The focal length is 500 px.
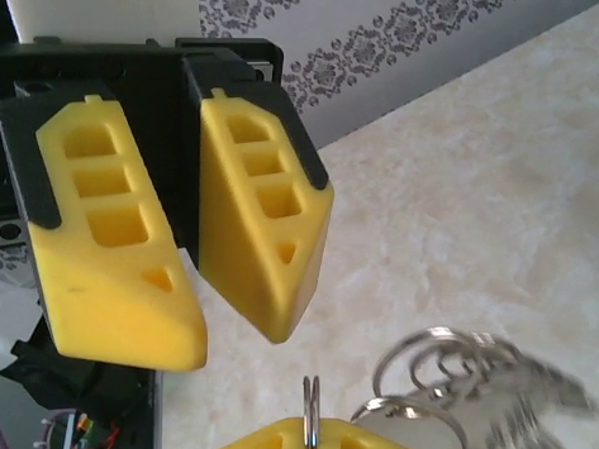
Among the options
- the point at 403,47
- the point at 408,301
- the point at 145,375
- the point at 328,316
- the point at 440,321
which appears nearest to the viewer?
the point at 440,321

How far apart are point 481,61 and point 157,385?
610 mm

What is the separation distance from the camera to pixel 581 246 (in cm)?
42.1

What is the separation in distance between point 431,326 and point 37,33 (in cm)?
37.9

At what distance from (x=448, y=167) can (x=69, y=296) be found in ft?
1.699

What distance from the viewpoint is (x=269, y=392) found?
463 millimetres

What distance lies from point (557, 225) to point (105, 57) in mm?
426

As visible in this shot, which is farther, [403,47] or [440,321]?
[403,47]

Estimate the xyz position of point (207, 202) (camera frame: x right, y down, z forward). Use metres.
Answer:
(-0.025, -0.006, 0.138)

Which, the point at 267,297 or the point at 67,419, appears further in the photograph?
the point at 67,419

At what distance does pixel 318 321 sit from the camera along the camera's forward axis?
493 millimetres

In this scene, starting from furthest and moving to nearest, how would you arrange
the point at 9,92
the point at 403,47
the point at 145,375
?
the point at 403,47, the point at 145,375, the point at 9,92

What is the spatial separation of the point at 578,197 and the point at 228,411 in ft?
1.264

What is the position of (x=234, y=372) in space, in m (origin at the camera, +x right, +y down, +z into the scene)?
(-0.065, 0.150, 0.496)

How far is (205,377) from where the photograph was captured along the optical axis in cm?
50.9

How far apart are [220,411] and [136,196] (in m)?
0.412

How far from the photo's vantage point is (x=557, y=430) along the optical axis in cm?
33.3

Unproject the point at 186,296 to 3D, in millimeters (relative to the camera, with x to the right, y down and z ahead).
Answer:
(-22, 14, 97)

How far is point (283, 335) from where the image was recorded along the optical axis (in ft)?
0.359

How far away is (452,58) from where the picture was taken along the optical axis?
708 mm

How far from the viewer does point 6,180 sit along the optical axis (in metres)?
0.142

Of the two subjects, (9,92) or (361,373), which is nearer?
(9,92)

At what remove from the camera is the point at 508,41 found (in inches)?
27.84
